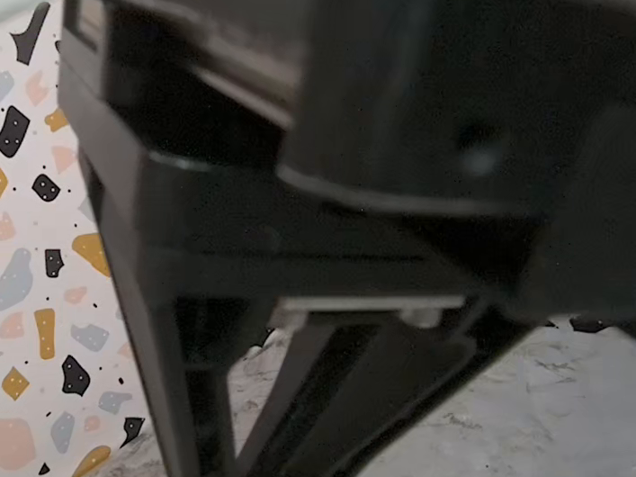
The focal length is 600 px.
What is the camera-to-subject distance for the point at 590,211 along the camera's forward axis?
46mm

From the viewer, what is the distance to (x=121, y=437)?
637mm

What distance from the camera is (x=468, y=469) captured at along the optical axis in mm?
487

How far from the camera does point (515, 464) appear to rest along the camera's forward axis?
0.485 meters

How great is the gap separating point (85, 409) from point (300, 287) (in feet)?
2.020

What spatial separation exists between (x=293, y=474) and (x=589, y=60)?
0.300ft

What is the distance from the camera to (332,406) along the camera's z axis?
0.113 metres

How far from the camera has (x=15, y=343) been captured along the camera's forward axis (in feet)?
1.811

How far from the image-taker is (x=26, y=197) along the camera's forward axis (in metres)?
0.560

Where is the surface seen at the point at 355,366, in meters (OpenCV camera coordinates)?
(0.006, 0.022, 0.111)

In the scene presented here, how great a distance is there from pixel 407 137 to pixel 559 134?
11mm

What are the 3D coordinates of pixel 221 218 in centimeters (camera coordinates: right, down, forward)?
(-1.0, -0.2, 6.2)

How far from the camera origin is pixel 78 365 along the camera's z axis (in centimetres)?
60.1

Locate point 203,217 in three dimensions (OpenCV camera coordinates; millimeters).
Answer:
(-12, -2, 61)

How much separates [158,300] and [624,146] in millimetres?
43

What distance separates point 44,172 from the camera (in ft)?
1.881

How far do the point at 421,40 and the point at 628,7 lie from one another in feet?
0.045
